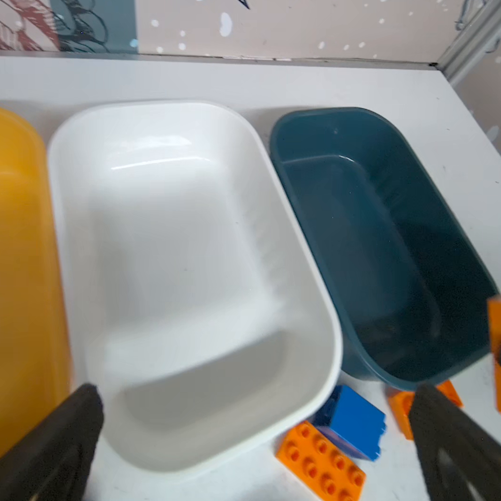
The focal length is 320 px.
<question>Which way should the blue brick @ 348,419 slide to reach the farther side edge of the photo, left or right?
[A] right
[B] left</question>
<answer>B</answer>
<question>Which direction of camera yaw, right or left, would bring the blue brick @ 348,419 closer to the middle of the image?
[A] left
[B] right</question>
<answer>B</answer>
